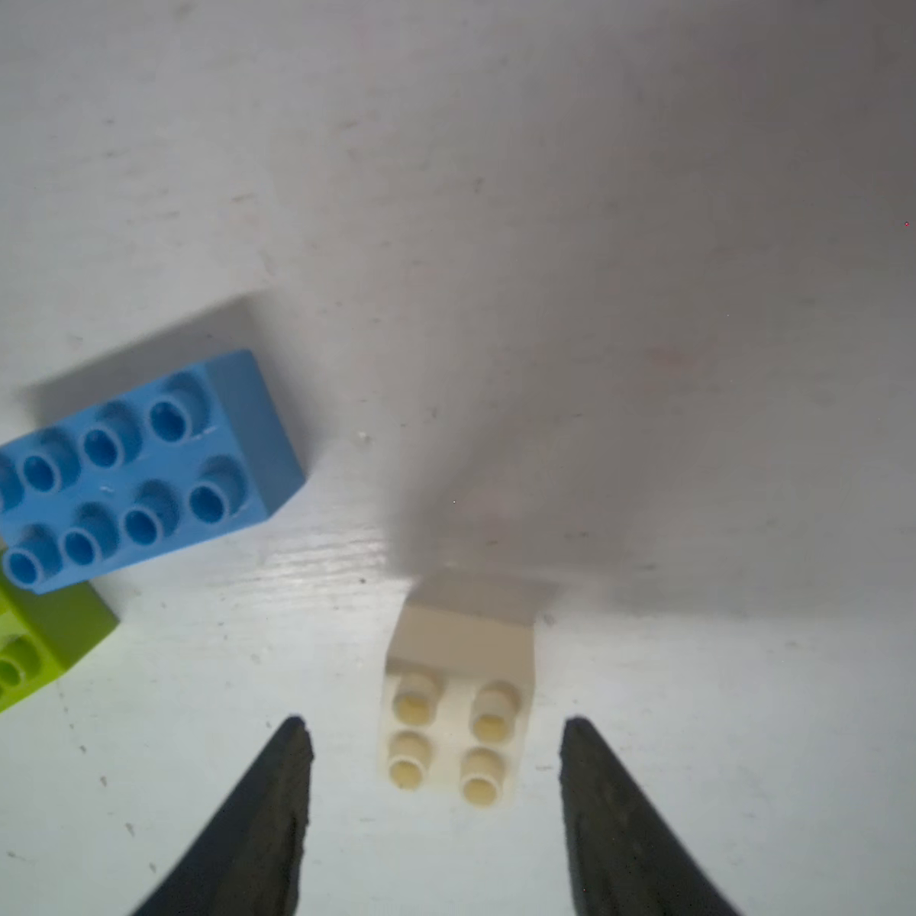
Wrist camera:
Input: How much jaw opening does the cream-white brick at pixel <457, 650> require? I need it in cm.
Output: 3.2 cm
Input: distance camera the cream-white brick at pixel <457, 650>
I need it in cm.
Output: 11.4 cm
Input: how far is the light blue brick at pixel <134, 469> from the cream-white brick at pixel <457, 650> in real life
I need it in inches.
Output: 3.0 in
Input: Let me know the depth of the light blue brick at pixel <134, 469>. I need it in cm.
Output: 10.4 cm
